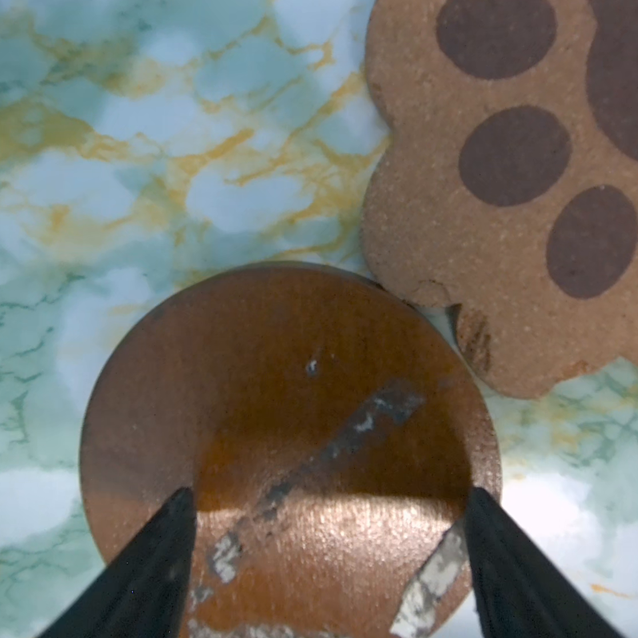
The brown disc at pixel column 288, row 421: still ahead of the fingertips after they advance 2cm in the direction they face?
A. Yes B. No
B

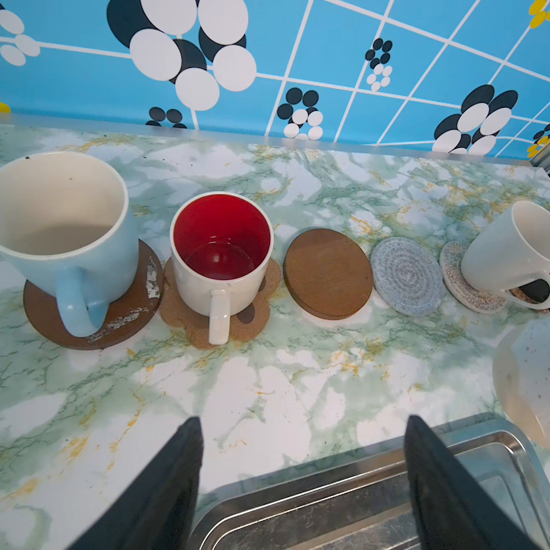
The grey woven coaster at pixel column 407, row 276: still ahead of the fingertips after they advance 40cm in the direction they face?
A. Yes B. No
B

